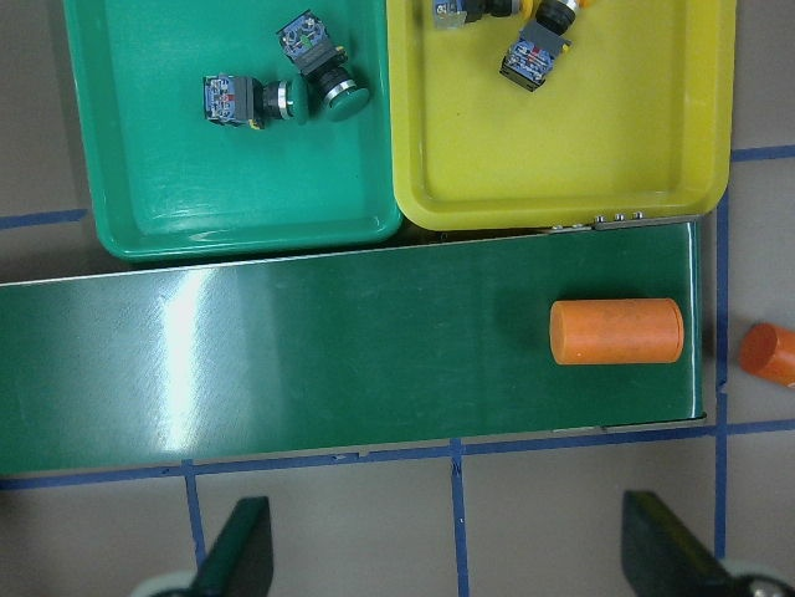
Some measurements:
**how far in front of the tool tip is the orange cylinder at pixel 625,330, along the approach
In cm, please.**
Roughly 24.2 cm ahead of the tips.

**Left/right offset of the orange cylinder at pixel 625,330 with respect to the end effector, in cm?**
14.3 cm to the right, roughly.

